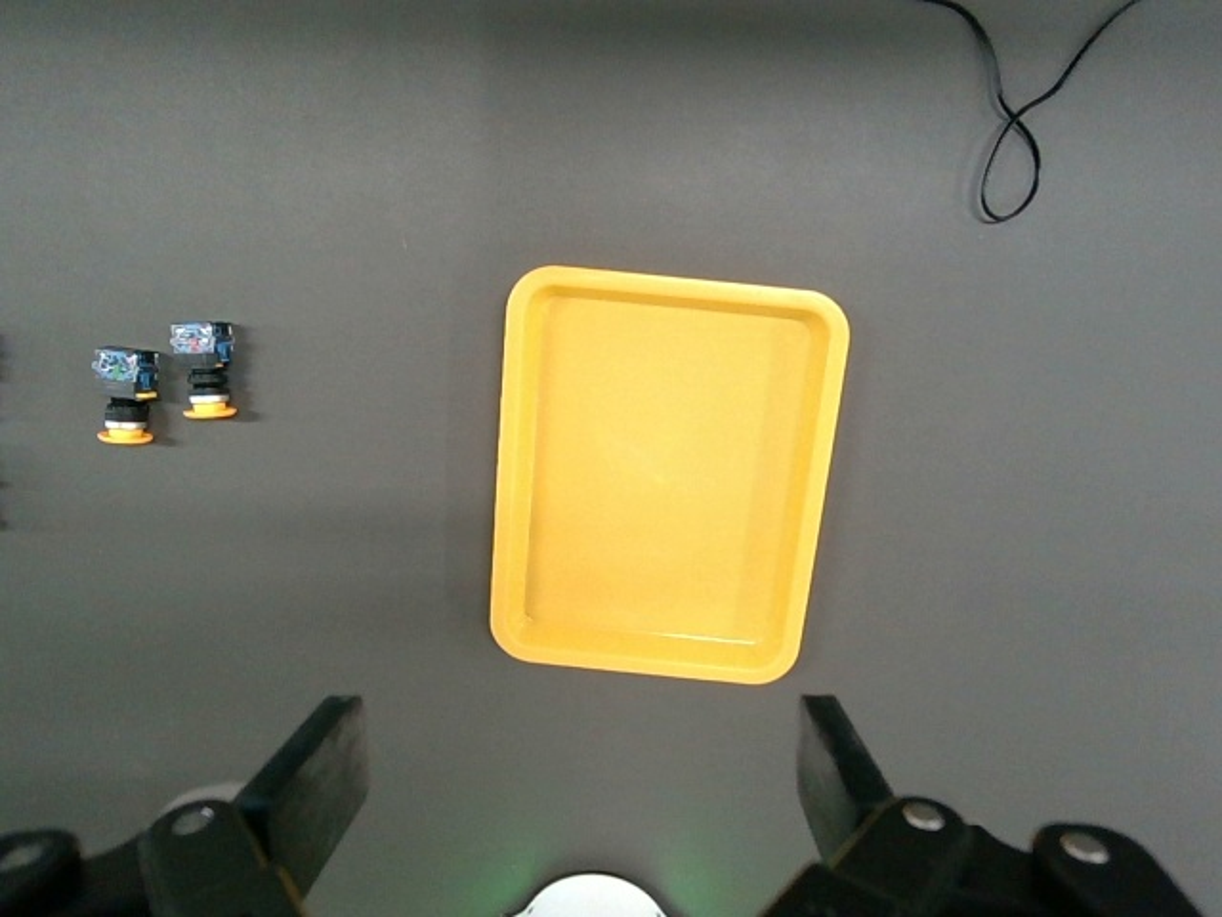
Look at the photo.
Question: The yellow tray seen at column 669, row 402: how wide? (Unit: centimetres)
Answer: ~26.4 cm

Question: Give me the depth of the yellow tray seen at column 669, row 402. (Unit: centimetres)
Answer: ~61.0 cm

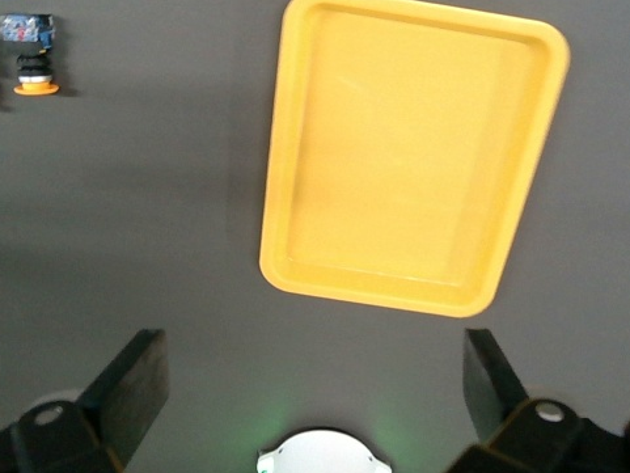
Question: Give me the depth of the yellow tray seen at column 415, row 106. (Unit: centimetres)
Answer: ~51.7 cm

